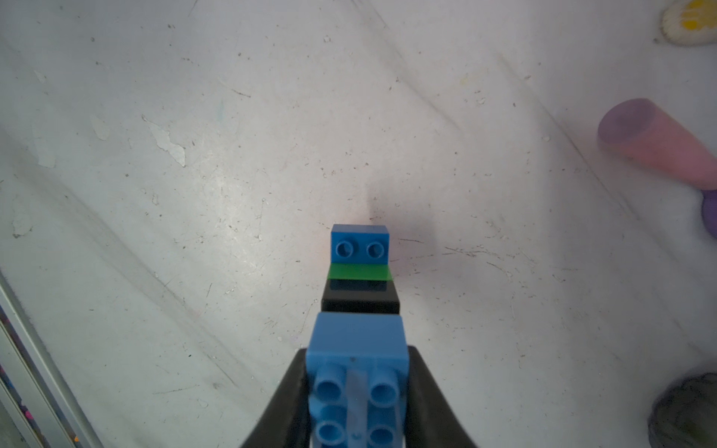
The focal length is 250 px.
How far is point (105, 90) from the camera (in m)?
0.172
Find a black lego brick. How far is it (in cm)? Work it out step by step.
Location: (349, 296)
Edges: (323, 295), (397, 297)
Span in pixels = sqrt((397 - 323)^2 + (297 - 295)^2) = 74 px
Physical span ≈ 3.2 cm
Depth = focal length * physical span / span in pixels = 250 * 3.2 / 74 = 10.8 cm
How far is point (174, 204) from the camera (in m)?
0.189
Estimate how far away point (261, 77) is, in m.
0.171
